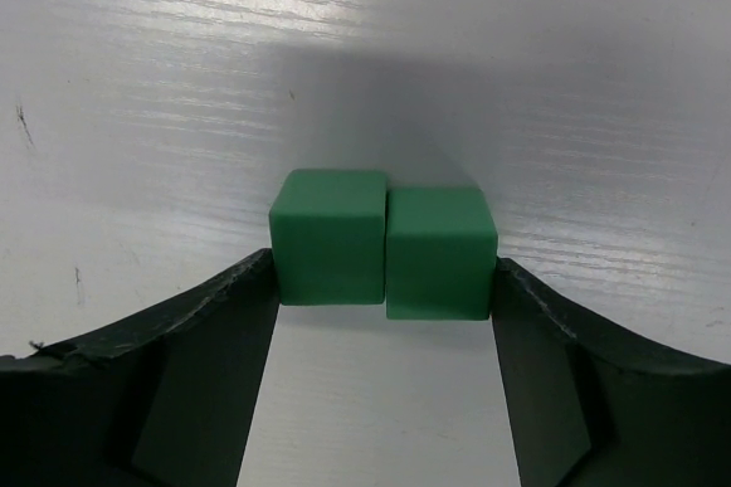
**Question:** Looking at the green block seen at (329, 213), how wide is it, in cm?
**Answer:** My estimate is 2.8 cm.

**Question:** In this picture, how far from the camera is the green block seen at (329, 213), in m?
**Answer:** I'd say 0.125 m.

